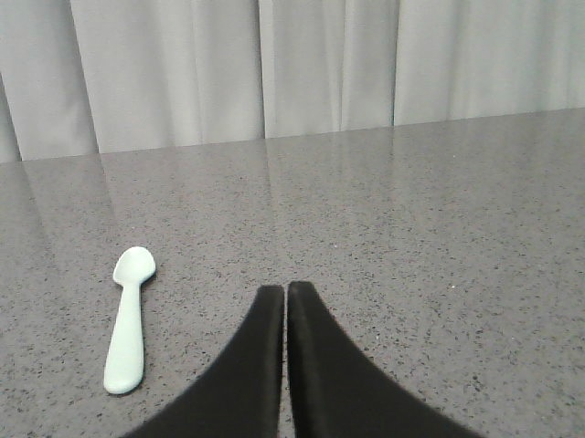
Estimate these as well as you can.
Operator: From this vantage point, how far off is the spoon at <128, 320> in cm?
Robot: Around 30.6 cm.
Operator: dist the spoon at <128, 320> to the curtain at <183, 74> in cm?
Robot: Around 51.1 cm.
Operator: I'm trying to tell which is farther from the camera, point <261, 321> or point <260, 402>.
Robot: Point <261, 321> is the more distant one.
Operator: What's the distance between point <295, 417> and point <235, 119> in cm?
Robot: Estimated: 68.9 cm.
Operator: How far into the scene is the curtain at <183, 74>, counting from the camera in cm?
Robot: Depth: 72.8 cm.
